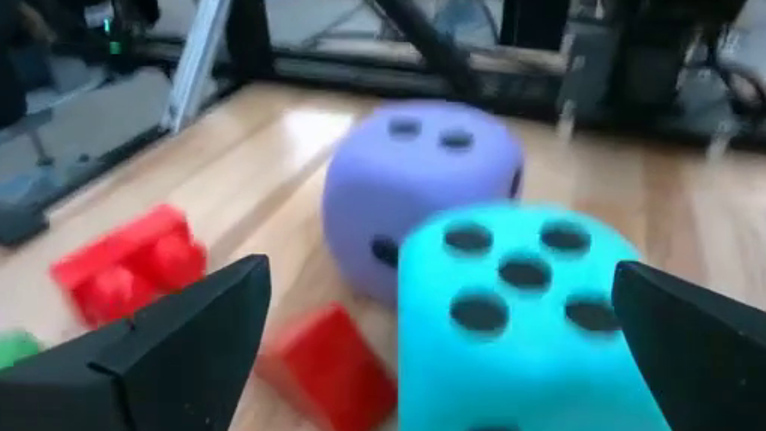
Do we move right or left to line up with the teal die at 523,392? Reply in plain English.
I'm going with right.
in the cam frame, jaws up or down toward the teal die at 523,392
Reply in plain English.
Down from the camera's view.
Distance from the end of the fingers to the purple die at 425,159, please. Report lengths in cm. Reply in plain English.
My estimate: 11.1 cm.
